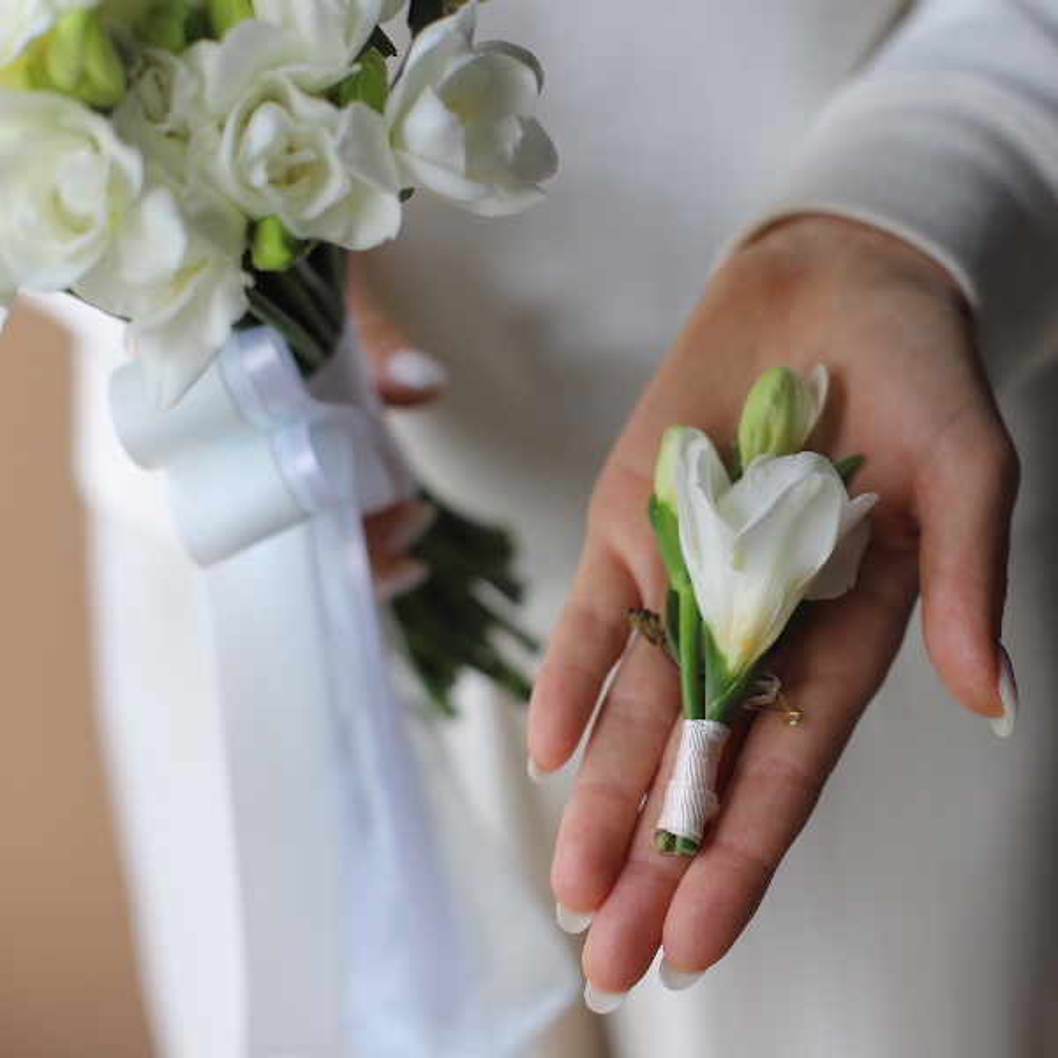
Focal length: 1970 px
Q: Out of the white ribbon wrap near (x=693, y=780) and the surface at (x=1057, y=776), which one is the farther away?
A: Looking at the white ribbon wrap near (x=693, y=780) and the surface at (x=1057, y=776), the one further back is the surface at (x=1057, y=776).
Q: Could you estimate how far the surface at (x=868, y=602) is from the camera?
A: The distance between the lens and the surface at (x=868, y=602) is 18.1 inches.
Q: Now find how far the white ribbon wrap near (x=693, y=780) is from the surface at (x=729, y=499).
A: The distance separating the surface at (x=729, y=499) and the white ribbon wrap near (x=693, y=780) is roughly 2.4 inches.
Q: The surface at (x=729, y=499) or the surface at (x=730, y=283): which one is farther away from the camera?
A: When the surface at (x=729, y=499) and the surface at (x=730, y=283) are compared by camera distance, the farther is the surface at (x=730, y=283).
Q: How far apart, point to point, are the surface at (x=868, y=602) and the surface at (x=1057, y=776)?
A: The actual distance between the surface at (x=868, y=602) and the surface at (x=1057, y=776) is close to 5.5 inches.
